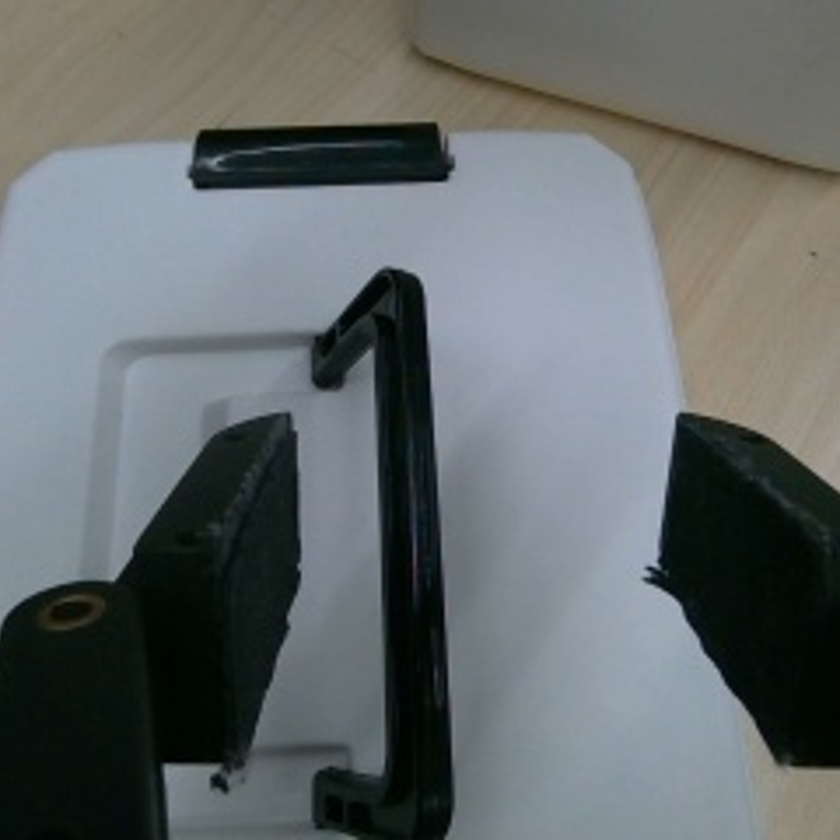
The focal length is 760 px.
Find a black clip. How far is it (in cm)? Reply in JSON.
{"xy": [320, 155], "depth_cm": 20.2}
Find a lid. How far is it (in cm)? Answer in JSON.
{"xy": [551, 264], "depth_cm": 19.6}
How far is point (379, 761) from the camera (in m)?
0.16
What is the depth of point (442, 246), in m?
0.20
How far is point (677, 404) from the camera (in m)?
0.18
